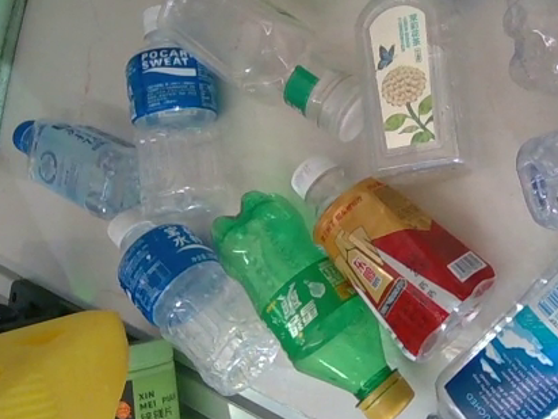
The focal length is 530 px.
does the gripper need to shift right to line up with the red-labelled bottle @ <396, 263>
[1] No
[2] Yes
2
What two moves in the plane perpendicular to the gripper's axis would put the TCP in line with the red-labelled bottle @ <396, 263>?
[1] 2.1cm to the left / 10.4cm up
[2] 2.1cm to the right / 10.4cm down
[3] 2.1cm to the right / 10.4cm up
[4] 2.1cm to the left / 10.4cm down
2
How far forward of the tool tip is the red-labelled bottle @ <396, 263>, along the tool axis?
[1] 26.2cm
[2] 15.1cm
2
